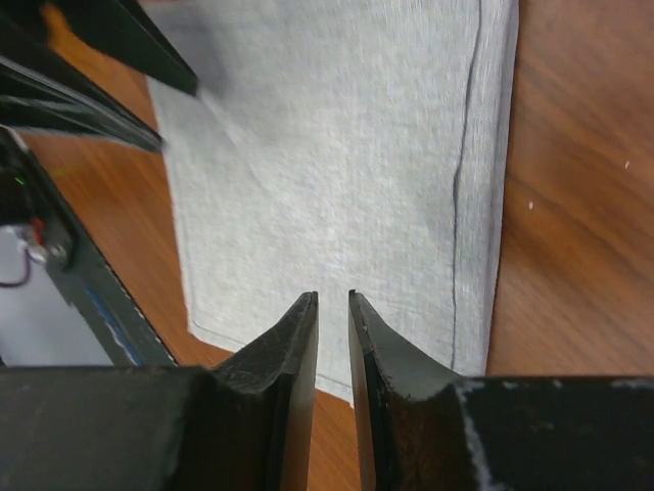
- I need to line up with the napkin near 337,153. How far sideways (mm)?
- Right by 3 mm.
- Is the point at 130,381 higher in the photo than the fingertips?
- No.
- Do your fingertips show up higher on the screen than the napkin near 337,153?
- No.
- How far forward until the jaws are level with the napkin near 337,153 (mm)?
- 103 mm.
